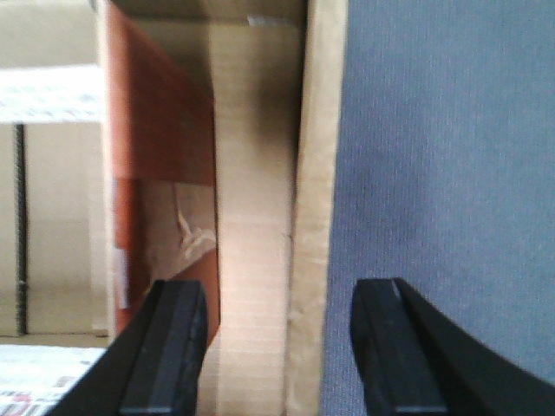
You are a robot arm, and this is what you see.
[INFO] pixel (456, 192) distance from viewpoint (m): 0.260
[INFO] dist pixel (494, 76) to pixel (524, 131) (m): 0.037
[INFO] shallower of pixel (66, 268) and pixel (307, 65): pixel (307, 65)
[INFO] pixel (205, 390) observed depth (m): 0.256
